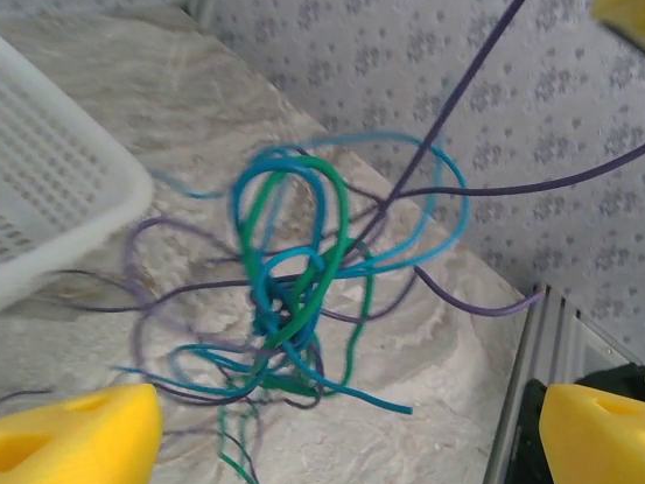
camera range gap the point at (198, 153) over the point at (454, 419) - 7.8 cm
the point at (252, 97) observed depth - 65.5 cm
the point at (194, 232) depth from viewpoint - 45.3 cm
